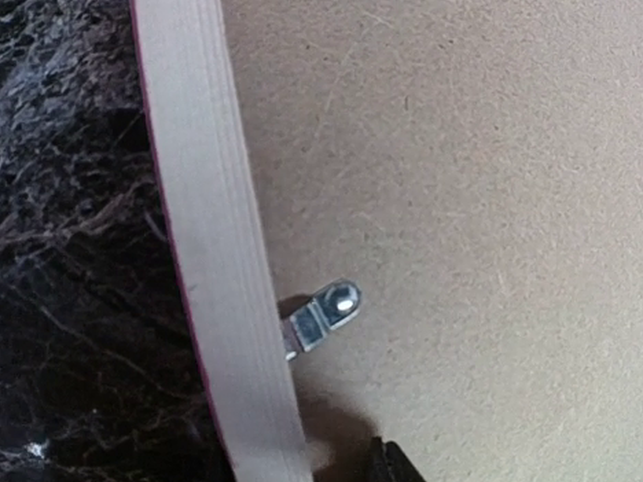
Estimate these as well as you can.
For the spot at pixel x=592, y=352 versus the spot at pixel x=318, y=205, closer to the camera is the spot at pixel x=318, y=205.
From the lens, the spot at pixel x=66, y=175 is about 0.079 m away.
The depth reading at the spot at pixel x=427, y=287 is 0.099 m.
